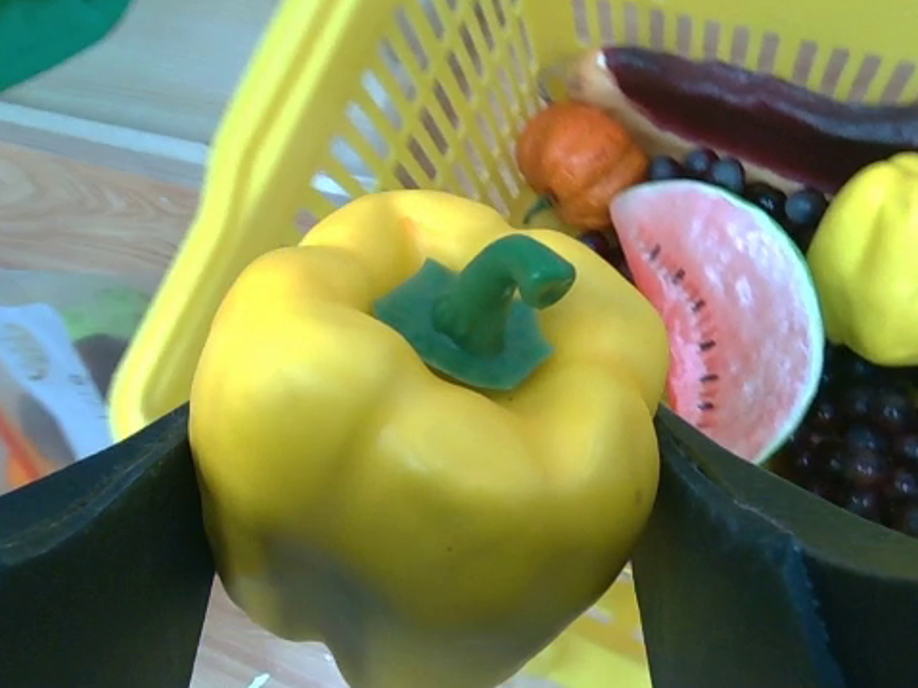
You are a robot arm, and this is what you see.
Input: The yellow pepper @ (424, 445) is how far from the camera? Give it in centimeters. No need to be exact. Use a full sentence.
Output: The estimated depth of the yellow pepper @ (424, 445) from the camera is 9 cm.
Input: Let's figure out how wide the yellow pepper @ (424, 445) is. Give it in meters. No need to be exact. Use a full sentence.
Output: The yellow pepper @ (424, 445) is roughly 0.07 m across.
